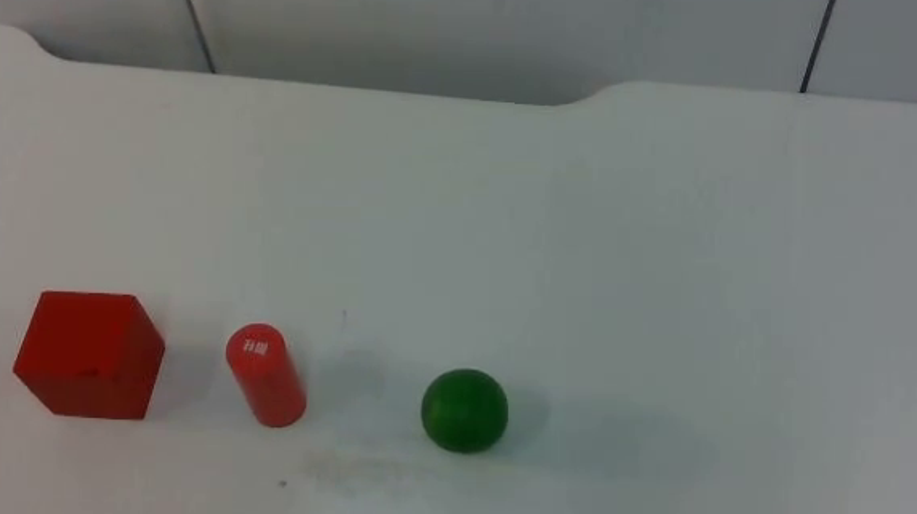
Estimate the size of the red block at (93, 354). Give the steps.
True size ≈ 7.0 cm
Endpoints: (19, 349), (160, 360)
Apparent size = sqrt((160 - 19)^2 + (360 - 349)^2) = 141 px
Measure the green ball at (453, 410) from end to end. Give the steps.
True size ≈ 4.3 cm
Endpoints: (422, 410), (507, 410)
Apparent size = 507 - 422 = 85 px
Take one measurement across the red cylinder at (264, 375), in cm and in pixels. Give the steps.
True size ≈ 2.8 cm
Endpoints: (240, 388), (292, 362)
Apparent size = sqrt((292 - 240)^2 + (388 - 362)^2) = 58 px
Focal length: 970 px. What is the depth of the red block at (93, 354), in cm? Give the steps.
Distance from the camera = focal length * true size / apparent size = 970 * 7.0 / 141 = 48.2 cm
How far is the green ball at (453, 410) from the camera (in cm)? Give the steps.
Distance from the camera = focal length * true size / apparent size = 970 * 4.3 / 85 = 49.1 cm
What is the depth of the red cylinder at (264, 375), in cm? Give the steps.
Distance from the camera = focal length * true size / apparent size = 970 * 2.8 / 58 = 46.8 cm
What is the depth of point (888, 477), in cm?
49.8
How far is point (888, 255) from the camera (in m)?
0.57
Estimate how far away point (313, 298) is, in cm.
56.3
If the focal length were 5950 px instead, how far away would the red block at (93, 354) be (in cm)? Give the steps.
Distance from the camera = focal length * true size / apparent size = 5950 * 7.0 / 141 = 295.4 cm
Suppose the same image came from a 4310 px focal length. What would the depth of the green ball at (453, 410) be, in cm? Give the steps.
Distance from the camera = focal length * true size / apparent size = 4310 * 4.3 / 85 = 218.0 cm
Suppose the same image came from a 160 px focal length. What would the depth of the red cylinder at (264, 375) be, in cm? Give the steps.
Distance from the camera = focal length * true size / apparent size = 160 * 2.8 / 58 = 7.7 cm
